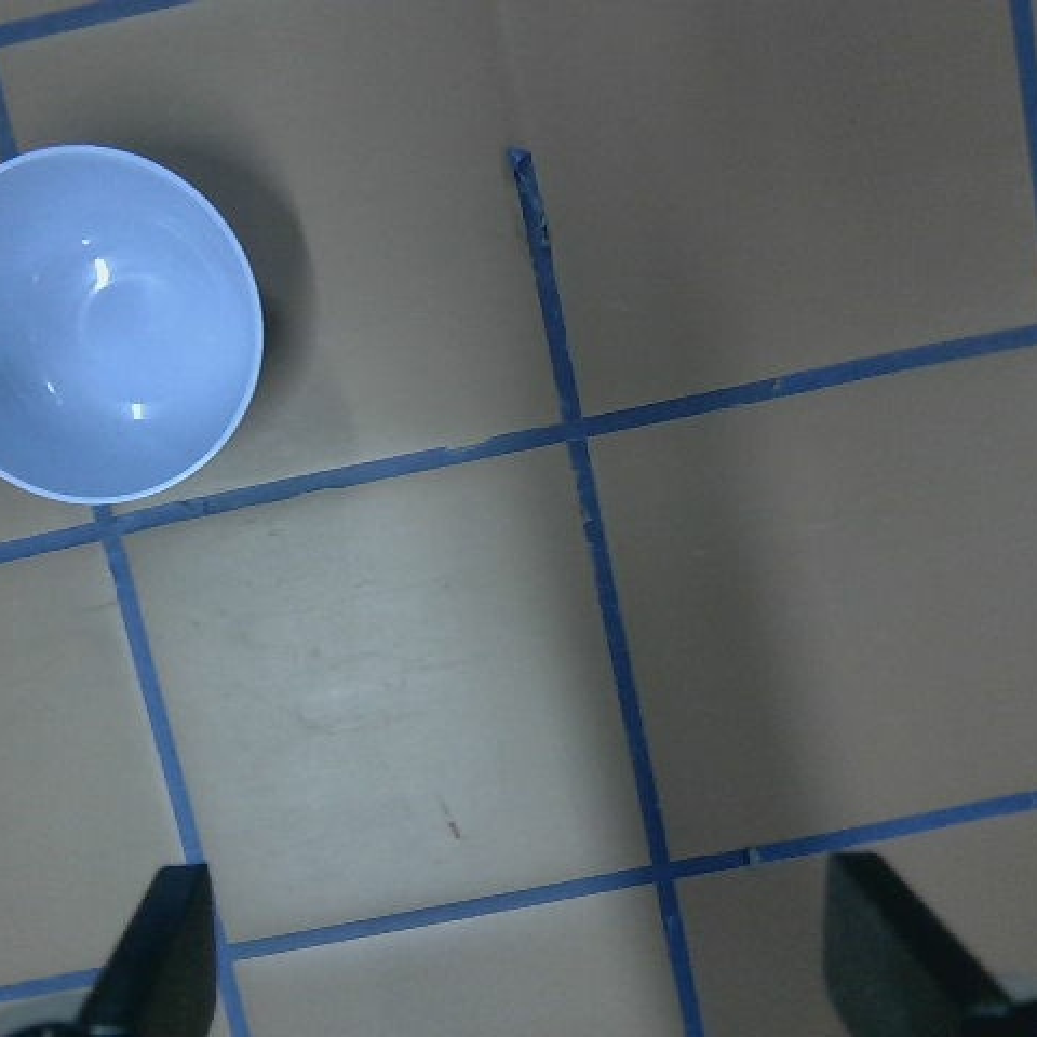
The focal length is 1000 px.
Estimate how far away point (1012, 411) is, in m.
0.491
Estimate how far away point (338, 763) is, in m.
0.521
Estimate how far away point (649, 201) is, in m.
0.480
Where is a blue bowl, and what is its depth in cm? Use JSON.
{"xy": [89, 329], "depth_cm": 48.2}
